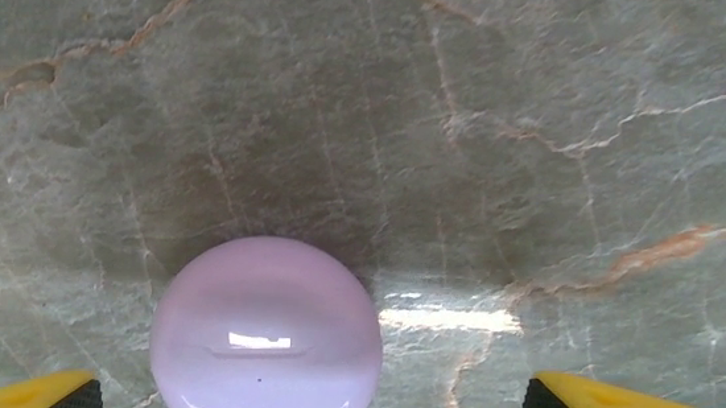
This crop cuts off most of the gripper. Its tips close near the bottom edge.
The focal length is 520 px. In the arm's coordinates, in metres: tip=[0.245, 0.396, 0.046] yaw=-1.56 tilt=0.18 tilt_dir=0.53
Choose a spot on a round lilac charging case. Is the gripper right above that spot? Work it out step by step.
Round lilac charging case: at (267, 345)
Going straight down, the gripper lands at: (315, 362)
Gap right in the image: about -0.009 m
Gap up in the image: about 0.003 m
Image right, in the arm's axes = (cos(yaw), sin(yaw)) = (cos(-1.56), sin(-1.56)) = (0.011, -1.000)
Image up, in the arm's axes = (-sin(yaw), cos(yaw)) = (1.000, 0.011)
Move = gap right * image right + gap up * image up = -0.009 * (0.011, -1.000) + 0.003 * (1.000, 0.011) = (0.003, 0.009) m
Target = tip + move = (0.245, 0.396) + (0.003, 0.009) = (0.248, 0.405) m
Distance to move = sqrt(0.003^2 + 0.009^2) = 0.009 m
Lined up (within 0.02 m)? 0.009 < 0.02, so yes
